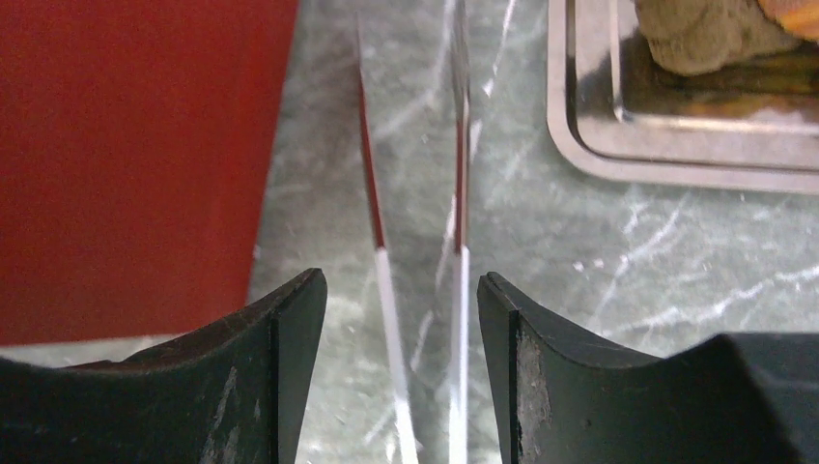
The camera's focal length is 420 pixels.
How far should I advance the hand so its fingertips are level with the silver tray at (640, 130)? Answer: Roughly 0.114 m.
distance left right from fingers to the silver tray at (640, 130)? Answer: Close to 0.132 m right.
